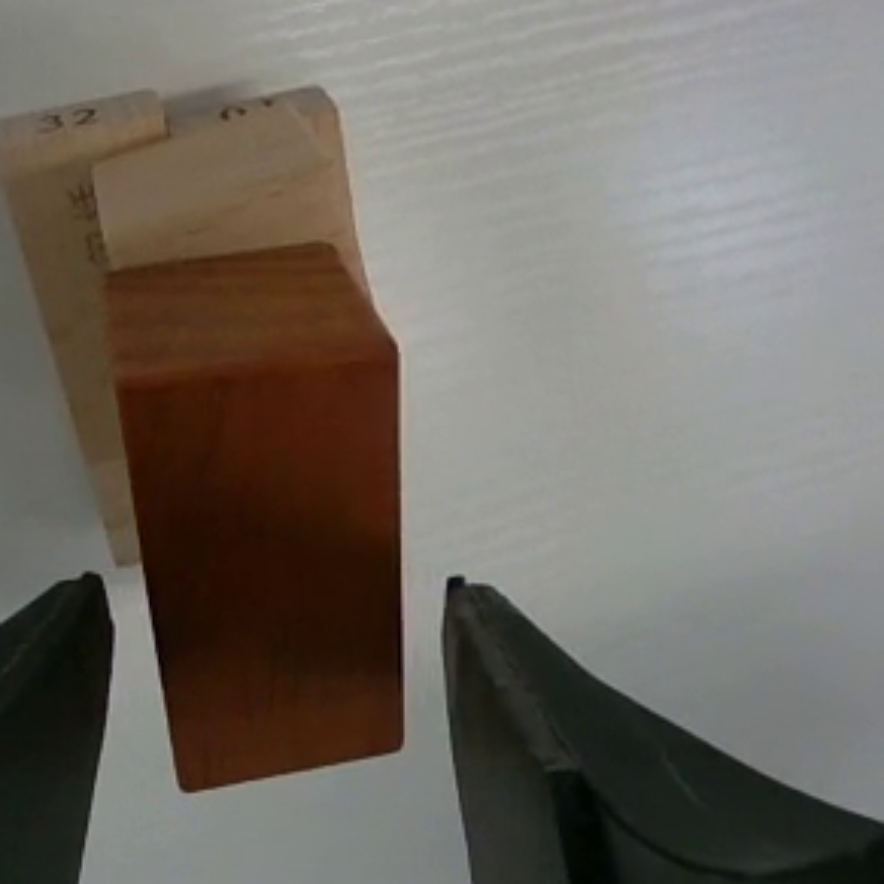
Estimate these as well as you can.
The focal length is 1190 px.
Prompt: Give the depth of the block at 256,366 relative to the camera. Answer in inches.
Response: 4.7

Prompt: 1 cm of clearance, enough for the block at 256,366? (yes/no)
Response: no

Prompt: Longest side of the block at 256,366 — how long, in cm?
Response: 6.1

